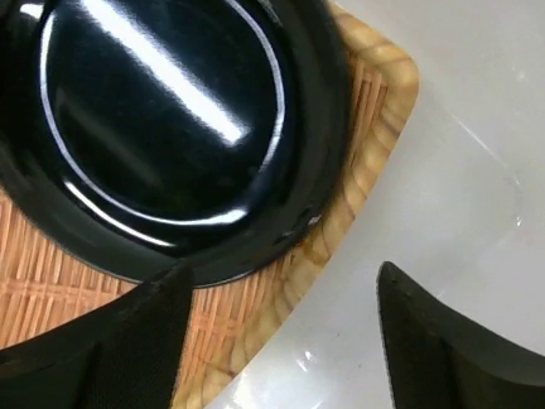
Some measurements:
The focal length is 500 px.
lens-to-pixel (433, 195) distance: 8.7 in
the black plate seen at (141, 83) distance from lens: 7.3 in
range to pixel (338, 119): 6.9 in
estimated depth of pixel (62, 365): 2.9 in
estimated depth of pixel (144, 210): 7.8 in
distant one of pixel (289, 341), pixel (539, 19): Pixel (289, 341)
